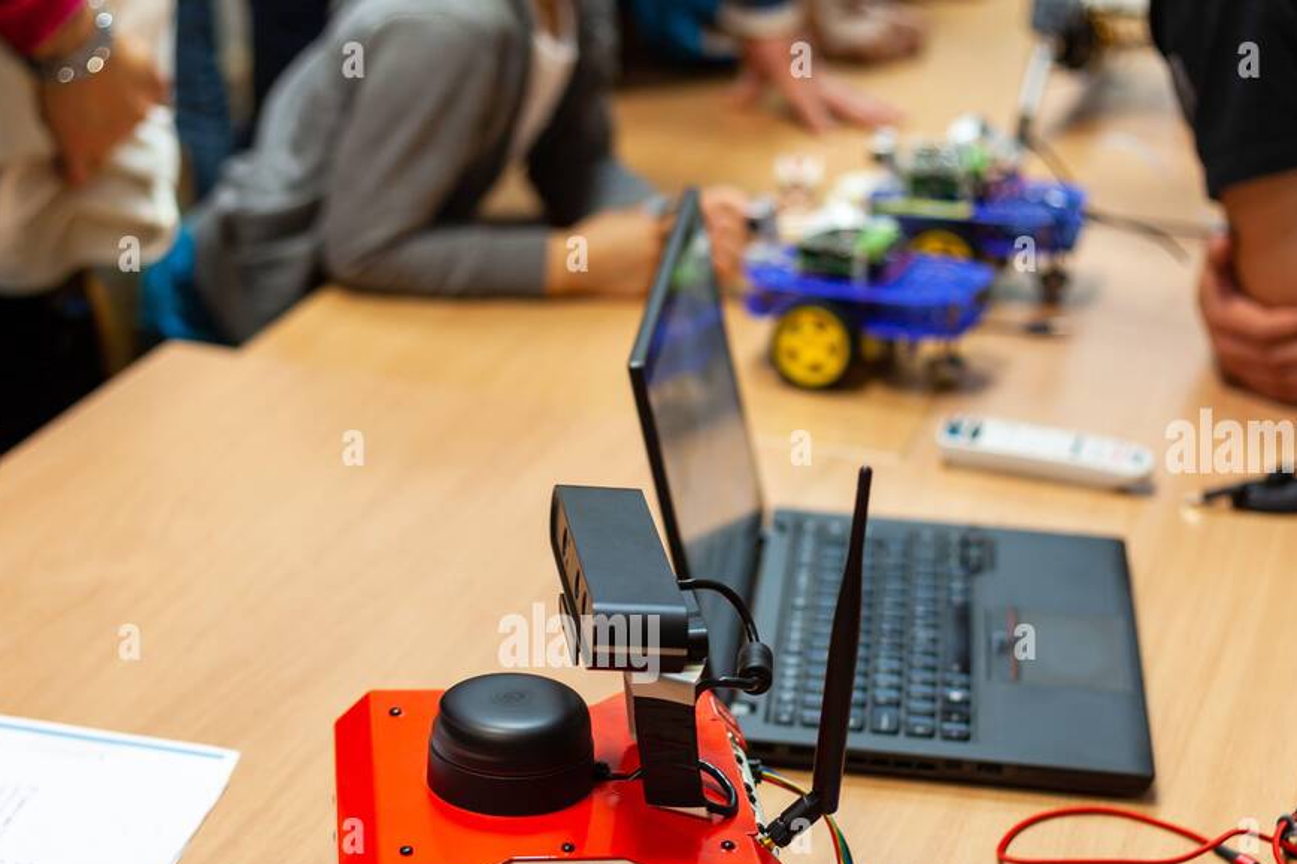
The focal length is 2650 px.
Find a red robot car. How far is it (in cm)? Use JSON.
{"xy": [581, 840], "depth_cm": 122.9}
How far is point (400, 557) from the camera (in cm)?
170.0
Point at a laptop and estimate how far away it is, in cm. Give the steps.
Pixel: (930, 593)
Edges: (635, 382), (1141, 791)
Span in the image = √((1141 − 635)² + (791 − 382)²) = 651 px
Actual span ≈ 38.4 cm
Distance from the camera = focal length × actual span / span in the image = 2650 × 38.4 / 651 = 156.3 cm
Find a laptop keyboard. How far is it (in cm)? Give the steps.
Pixel: (890, 630)
Edges: (814, 727), (941, 528)
Span in the image = √((941 − 814)² + (727 − 528)²) = 236 px
Actual span ≈ 14.1 cm
Distance from the camera = focal length × actual span / span in the image = 2650 × 14.1 / 236 = 158.3 cm
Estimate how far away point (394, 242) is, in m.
2.12
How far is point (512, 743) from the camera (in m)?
1.23
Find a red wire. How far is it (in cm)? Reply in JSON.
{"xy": [1187, 833], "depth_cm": 144.7}
